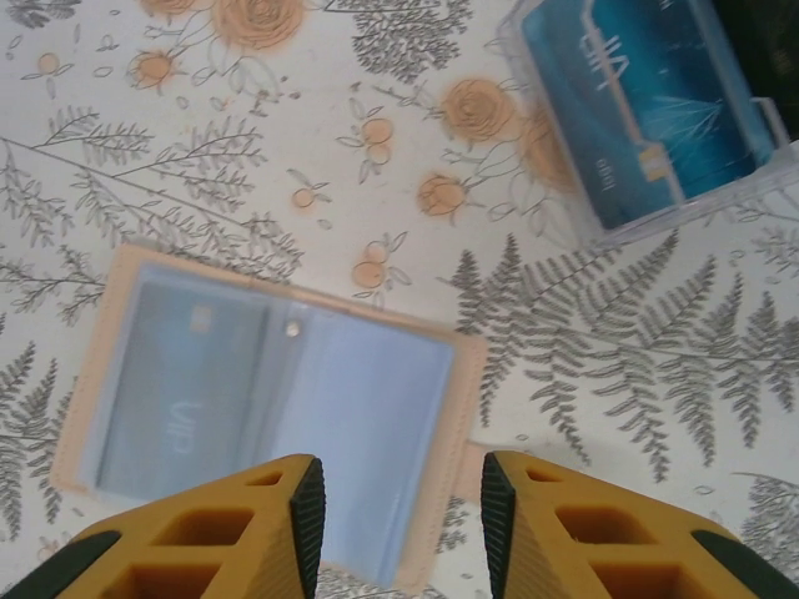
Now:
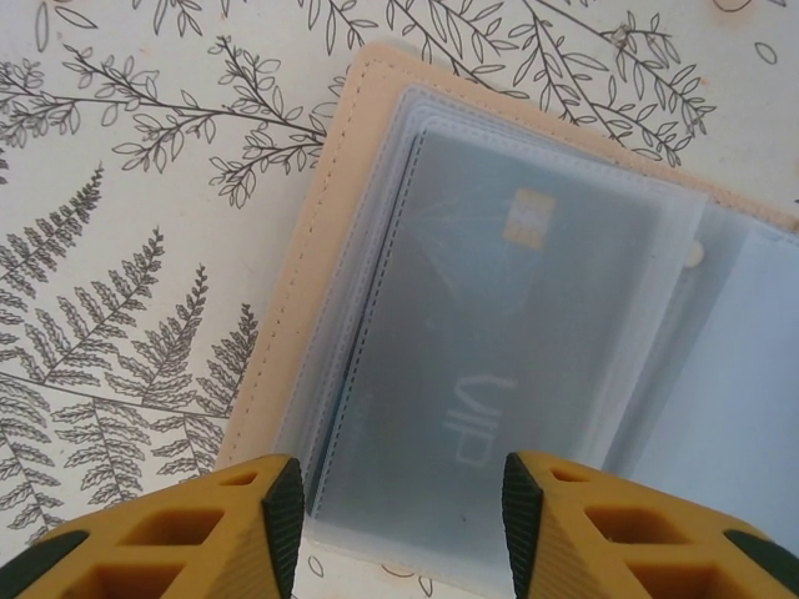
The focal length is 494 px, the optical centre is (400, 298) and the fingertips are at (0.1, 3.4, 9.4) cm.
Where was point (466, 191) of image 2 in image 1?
[167, 308]
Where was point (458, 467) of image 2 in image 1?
[175, 454]
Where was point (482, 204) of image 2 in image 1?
[176, 314]
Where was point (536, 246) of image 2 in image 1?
[206, 332]
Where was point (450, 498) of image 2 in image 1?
[174, 473]
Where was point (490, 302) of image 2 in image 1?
[184, 362]
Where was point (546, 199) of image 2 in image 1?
[207, 309]
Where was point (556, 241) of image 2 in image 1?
[215, 328]
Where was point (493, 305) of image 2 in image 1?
[186, 363]
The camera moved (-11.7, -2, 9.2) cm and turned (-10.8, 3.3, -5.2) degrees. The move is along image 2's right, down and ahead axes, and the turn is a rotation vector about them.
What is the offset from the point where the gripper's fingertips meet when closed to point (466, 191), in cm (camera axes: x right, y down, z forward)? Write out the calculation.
Same point in image 1: (167, 308)
Lens distortion: small
Without the rotation = (167, 308) rotated by (10.8, -3.3, 5.2) degrees = (131, 189)
Parallax in x = 131 − 466 = -335 px
Pixels from centre = 131 − 400 = -269 px
Depth = (focal length × move right − pixels from centre × move ahead) / parallax = (494 × (-11.7) − (-269) × 9.2) / (-335) = (-5779.8 − (-2474.8)) / (-335) = -3305 / (-335) = 9.9 cm
Right of the camera = (x − centre x) × depth / focal length = (466 − 400) × 9.9 / 494 = 1.3 cm
Down from the camera = (y − centre y) × depth / focal length = (191 − 298) × 9.9 / 494 = -2.1 cm
Offset = (right, down, depth) − fingertips = (1.3, -2.1, 9.9) − (0.1, 3.4, 9.4) = (1.2, -5.5, 0.5) cm
Would the fingertips close on that exact spot? no
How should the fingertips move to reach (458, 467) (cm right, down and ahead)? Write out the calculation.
Same point in image 1: (175, 454)
Lens distortion: small
Without the rotation = (175, 454) rotated by (10.8, -3.3, 5.2) degrees = (140, 338)
Parallax in x = 140 − 458 = -318 px
Pixels from centre = 140 − 400 = -260 px
Depth = (focal length × move right − pixels from centre × move ahead) / parallax = (494 × (-11.7) − (-260) × 9.2) / (-318) = (-5779.8 − (-2392)) / (-318) = -3387.8 / (-318) = 10.7 cm
Right of the camera = (x − centre x) × depth / focal length = (458 − 400) × 10.7 / 494 = 1.3 cm
Down from the camera = (y − centre y) × depth / focal length = (467 − 298) × 10.7 / 494 = 3.7 cm
Offset = (right, down, depth) − fingertips = (1.3, 3.7, 10.7) − (0.1, 3.4, 9.4) = (1.2, 0.3, 1.3) cm
Would the fingertips close on that exact spot? maybe
